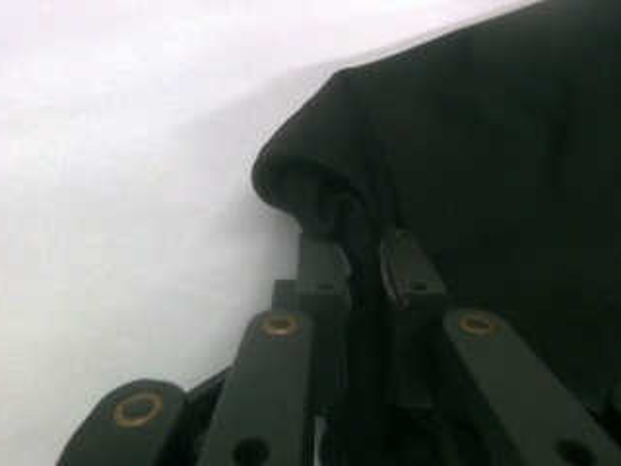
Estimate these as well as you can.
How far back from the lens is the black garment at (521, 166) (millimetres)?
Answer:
around 137 mm
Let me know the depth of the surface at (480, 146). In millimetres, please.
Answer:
around 134 mm
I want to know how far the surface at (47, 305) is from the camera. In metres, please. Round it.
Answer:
around 0.11 m
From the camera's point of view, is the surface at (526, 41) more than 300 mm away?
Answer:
no
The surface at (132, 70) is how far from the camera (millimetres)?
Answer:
around 121 mm
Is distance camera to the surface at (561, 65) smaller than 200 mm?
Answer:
yes
